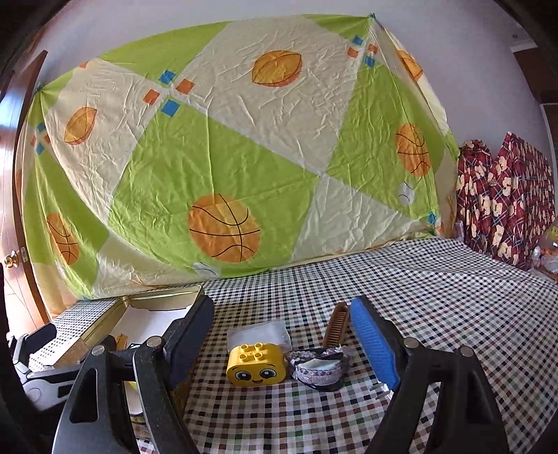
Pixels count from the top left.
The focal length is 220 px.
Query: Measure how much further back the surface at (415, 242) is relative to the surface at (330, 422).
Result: About 14.1 in.
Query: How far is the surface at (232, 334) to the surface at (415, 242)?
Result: Just about 19.6 in.
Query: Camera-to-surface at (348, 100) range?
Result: Its depth is about 17.5 in.
